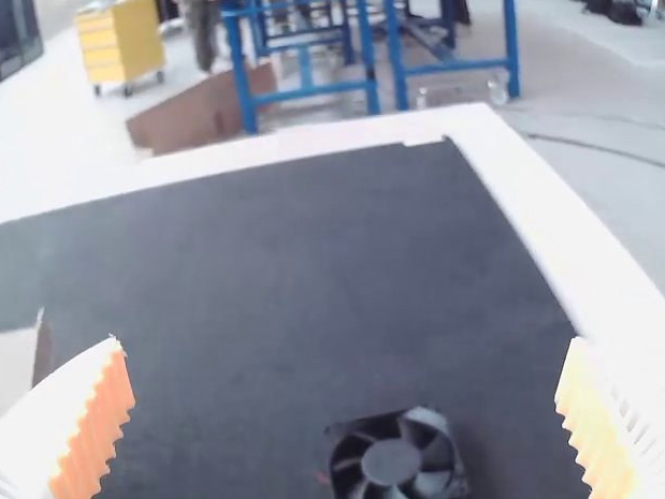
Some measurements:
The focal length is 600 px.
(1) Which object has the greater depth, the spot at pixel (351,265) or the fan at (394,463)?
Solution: spot at pixel (351,265)
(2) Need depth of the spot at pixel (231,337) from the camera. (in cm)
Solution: 59.1
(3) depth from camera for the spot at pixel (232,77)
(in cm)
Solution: 350.4
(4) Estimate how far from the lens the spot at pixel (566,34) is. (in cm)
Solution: 517.2
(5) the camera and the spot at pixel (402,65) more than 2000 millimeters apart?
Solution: Yes.
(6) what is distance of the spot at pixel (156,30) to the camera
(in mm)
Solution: 5130
